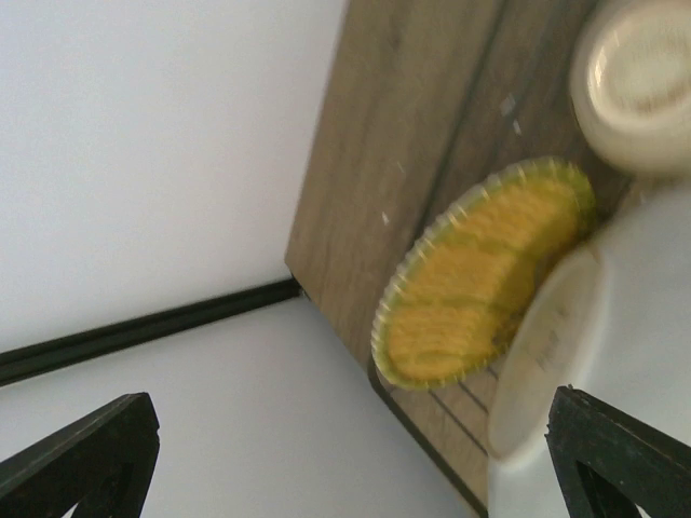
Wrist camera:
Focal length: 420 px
| the yellow plate near [475, 274] camera range | 27.8 centimetres |
| which nearer the point at [79, 67] vs the point at [248, 192] | the point at [79, 67] |
| range to the point at [286, 398] | 59.0 centimetres |
| less depth (the point at [412, 243] vs the point at [649, 461]) | the point at [649, 461] |
| the point at [371, 178] distance from lens | 48.5 centimetres |
